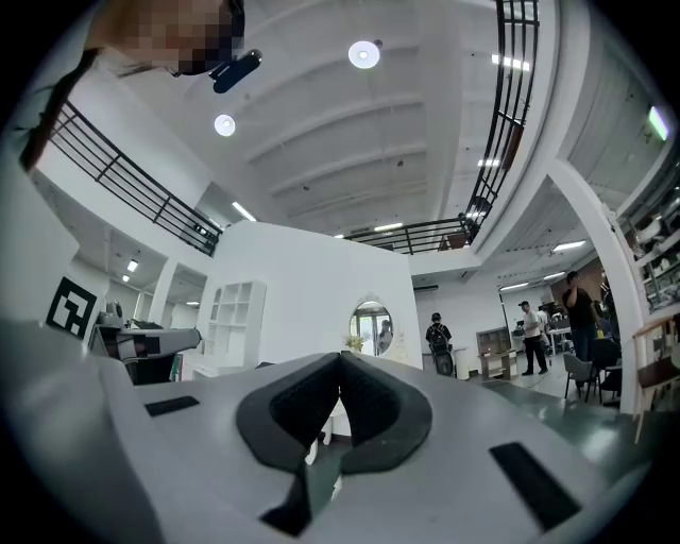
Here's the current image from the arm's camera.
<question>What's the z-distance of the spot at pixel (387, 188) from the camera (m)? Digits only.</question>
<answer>5.17</answer>
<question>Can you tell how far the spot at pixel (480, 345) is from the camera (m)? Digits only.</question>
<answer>3.02</answer>
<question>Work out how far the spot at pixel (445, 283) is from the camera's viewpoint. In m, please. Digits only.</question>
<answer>3.97</answer>
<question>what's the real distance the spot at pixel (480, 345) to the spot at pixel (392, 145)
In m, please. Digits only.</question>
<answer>6.00</answer>
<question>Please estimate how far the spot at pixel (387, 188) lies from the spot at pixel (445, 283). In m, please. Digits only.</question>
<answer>3.71</answer>
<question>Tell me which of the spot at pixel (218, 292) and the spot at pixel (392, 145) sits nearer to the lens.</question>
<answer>spot at pixel (218, 292)</answer>
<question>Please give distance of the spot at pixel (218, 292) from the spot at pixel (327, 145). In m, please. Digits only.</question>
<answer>4.71</answer>
